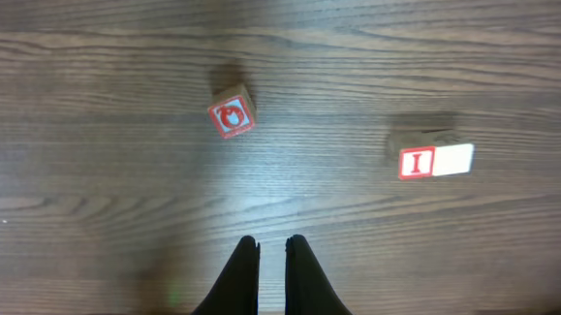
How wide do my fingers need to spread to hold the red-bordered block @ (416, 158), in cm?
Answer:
roughly 2.9 centimetres
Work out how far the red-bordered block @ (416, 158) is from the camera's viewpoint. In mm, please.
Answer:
The red-bordered block @ (416, 158) sits about 268 millimetres away.
